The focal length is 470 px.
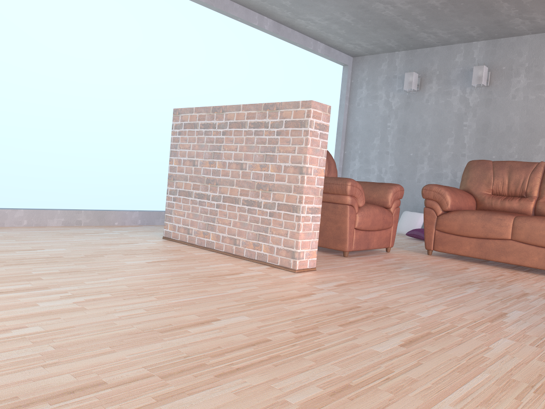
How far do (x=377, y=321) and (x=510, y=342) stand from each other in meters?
0.51

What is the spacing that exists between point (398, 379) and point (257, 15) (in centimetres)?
494

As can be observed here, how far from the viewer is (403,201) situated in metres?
6.38

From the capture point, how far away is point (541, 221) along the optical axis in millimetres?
3710

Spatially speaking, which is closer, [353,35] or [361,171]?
[353,35]

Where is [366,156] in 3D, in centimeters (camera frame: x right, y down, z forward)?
(136, -69, 678)

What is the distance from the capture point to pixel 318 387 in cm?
129

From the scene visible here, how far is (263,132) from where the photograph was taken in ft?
10.2

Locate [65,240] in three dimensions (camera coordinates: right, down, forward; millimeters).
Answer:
(-1454, 256, 3311)

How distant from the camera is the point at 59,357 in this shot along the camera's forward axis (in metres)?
1.34

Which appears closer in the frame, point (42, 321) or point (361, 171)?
point (42, 321)

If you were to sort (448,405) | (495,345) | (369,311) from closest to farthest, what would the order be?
(448,405), (495,345), (369,311)

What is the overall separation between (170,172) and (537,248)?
2.98 meters

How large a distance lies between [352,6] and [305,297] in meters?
3.79

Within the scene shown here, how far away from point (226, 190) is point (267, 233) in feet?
1.62

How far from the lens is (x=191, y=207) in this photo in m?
3.61

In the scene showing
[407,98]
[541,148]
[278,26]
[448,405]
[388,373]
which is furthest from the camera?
[407,98]

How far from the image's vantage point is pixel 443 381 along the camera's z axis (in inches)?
55.7

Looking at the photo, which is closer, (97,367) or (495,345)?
(97,367)

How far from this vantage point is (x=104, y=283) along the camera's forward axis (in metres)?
2.23

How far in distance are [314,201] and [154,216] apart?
2.28 meters

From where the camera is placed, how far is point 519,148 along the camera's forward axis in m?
5.42

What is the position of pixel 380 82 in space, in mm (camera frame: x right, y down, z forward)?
(1527, -1715, 6654)
